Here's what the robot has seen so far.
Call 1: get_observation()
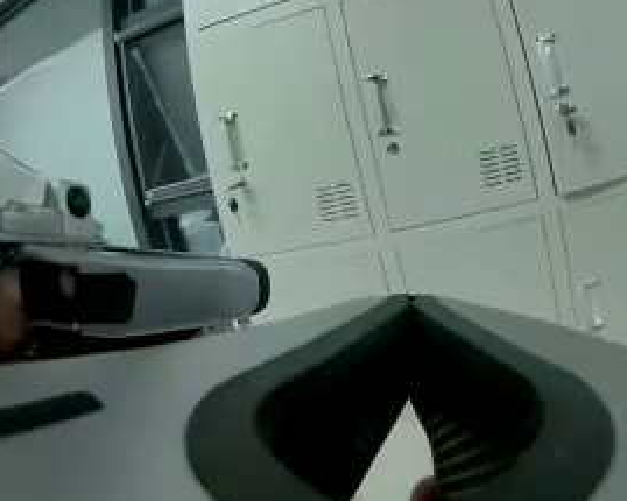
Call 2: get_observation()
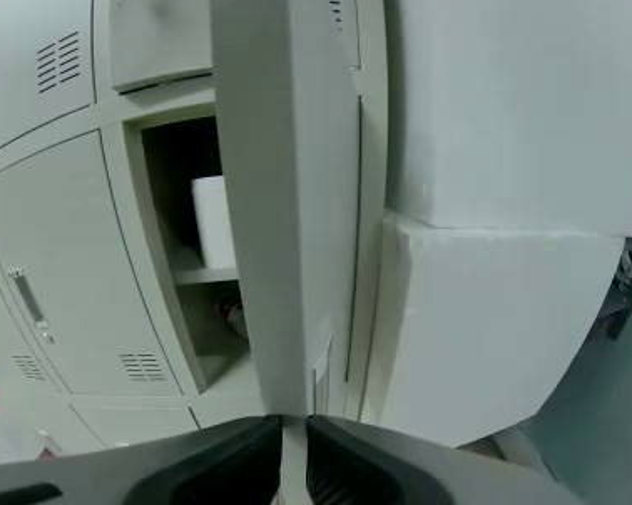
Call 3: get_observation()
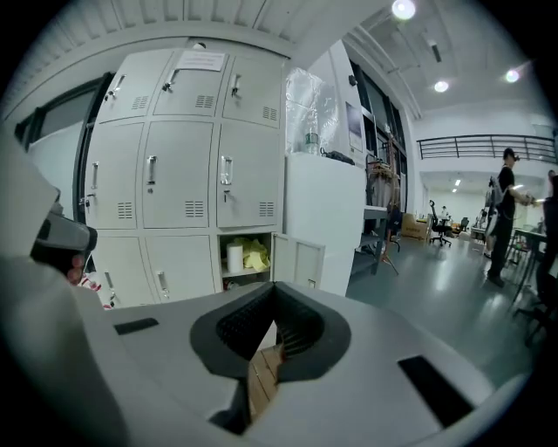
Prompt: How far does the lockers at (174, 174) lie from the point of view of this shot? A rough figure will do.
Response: 0.40 metres

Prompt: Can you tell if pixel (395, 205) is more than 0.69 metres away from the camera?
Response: yes

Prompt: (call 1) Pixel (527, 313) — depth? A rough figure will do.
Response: 0.58 metres

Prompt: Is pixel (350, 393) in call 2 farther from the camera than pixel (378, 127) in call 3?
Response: no

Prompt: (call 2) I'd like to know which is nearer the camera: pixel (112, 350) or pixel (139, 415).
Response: pixel (112, 350)

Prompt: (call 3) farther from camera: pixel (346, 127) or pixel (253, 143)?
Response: pixel (346, 127)

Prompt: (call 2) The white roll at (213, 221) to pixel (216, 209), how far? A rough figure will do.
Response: 0.02 metres

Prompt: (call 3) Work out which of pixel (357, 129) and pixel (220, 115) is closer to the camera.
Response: pixel (220, 115)

